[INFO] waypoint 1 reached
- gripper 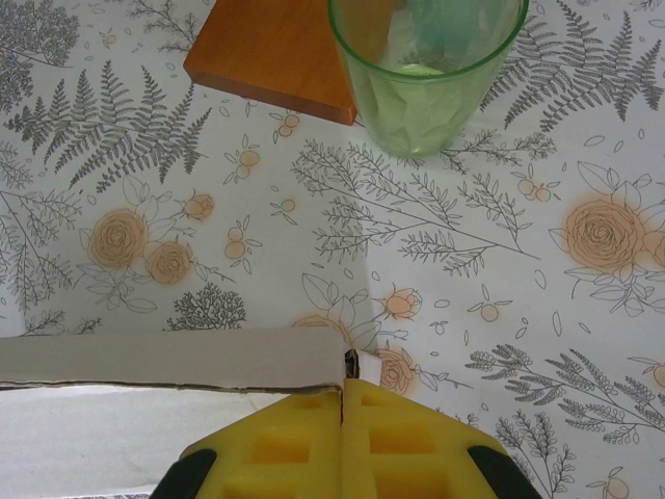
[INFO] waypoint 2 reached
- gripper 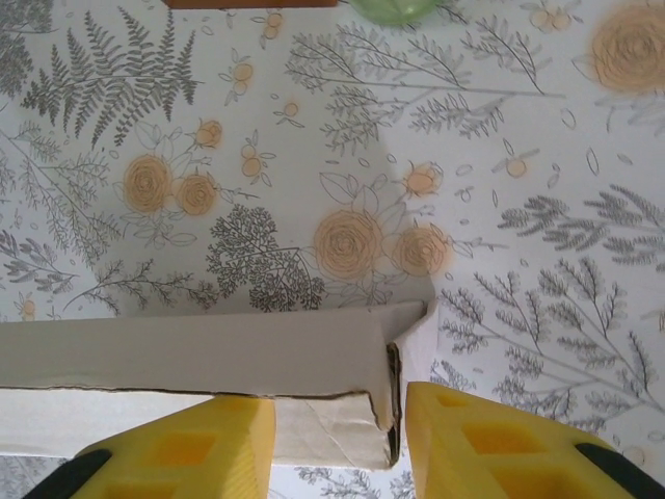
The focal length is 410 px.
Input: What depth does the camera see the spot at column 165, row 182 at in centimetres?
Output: roughly 27.0 cm
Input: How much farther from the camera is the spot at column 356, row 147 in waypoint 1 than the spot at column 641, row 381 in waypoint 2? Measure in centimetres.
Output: 6.6 cm
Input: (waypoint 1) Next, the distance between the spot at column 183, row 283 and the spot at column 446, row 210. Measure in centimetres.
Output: roughly 16.4 cm
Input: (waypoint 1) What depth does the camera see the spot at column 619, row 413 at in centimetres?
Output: roughly 20.1 cm
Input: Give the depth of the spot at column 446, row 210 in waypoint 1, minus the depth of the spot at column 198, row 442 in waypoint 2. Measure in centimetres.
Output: 16.7 cm
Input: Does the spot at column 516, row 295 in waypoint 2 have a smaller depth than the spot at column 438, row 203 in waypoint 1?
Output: yes
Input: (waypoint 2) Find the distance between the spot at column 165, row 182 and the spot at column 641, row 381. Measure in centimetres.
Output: roughly 29.1 cm
